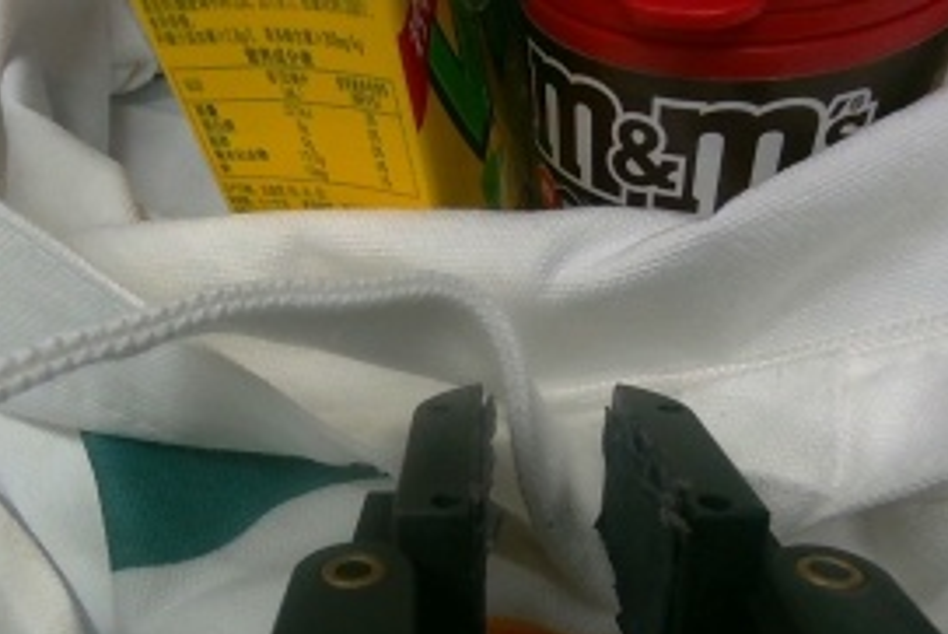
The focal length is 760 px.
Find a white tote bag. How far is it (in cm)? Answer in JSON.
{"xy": [921, 324], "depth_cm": 8.6}
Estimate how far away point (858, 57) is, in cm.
9.4
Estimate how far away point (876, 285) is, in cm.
8.9
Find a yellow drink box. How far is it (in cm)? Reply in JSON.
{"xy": [334, 92], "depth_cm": 10.7}
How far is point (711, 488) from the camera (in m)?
0.072
